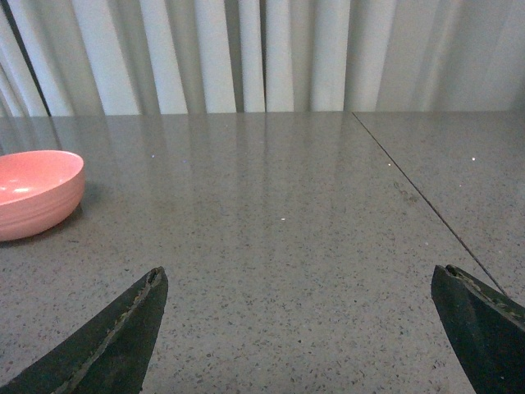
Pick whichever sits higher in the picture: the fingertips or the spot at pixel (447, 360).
the fingertips
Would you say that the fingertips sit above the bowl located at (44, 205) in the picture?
no
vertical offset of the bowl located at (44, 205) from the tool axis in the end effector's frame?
down by 8.4 cm
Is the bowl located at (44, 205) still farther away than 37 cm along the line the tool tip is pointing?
no
